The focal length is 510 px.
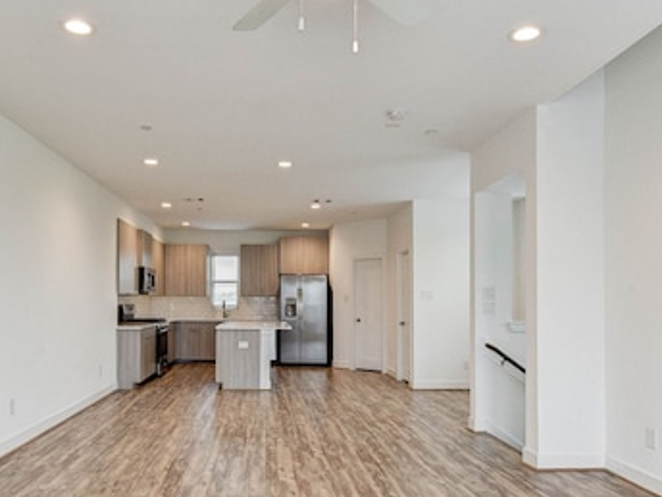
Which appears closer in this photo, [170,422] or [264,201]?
[170,422]

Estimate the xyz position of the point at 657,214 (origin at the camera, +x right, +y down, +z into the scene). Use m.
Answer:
(2.18, -0.21, 3.57)

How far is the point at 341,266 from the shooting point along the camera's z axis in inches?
391

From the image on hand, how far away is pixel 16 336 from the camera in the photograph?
4.17 meters

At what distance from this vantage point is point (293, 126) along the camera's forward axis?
4384mm

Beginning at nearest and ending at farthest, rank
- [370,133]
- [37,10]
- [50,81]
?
1. [37,10]
2. [50,81]
3. [370,133]

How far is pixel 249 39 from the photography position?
296cm

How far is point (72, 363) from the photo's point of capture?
17.5 ft

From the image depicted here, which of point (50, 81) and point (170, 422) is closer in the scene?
point (50, 81)

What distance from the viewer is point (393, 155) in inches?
210

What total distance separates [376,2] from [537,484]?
3251 mm

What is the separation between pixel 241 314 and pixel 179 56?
8.02m

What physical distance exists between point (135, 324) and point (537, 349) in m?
5.80

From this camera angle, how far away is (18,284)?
4244 millimetres

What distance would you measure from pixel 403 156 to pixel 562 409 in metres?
2.82

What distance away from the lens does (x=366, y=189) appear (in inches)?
272

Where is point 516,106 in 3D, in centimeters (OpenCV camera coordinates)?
(140, -106, 406)

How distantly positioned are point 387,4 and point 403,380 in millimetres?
6782

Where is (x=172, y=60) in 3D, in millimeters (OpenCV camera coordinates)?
(-974, -1131, 3181)

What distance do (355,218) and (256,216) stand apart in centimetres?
176

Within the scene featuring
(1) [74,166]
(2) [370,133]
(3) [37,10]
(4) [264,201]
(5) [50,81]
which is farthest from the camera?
(4) [264,201]

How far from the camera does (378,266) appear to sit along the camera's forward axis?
9.60 metres

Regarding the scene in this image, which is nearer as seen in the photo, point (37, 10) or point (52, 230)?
point (37, 10)
